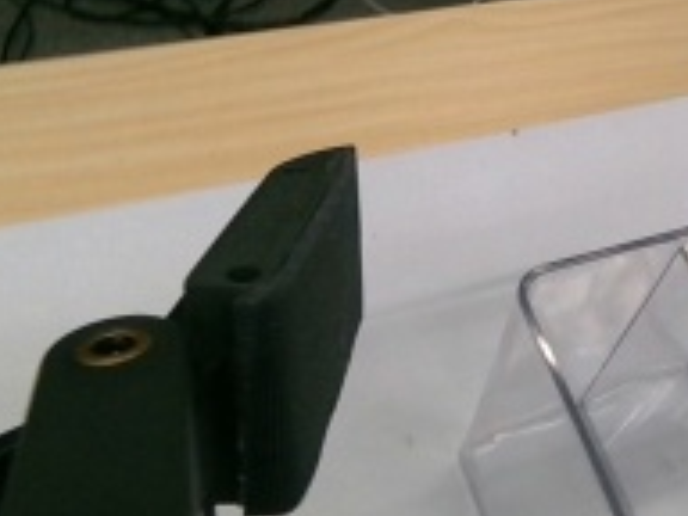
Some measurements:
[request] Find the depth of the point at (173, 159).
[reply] 32.0 cm
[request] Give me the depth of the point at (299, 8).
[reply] 118.1 cm
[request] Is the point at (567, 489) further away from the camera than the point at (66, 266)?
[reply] no
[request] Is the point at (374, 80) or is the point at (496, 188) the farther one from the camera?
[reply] the point at (374, 80)
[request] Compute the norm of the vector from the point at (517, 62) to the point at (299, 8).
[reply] 88.9 cm
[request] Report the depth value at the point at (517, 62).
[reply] 35.1 cm
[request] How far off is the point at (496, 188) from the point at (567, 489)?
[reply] 11.2 cm
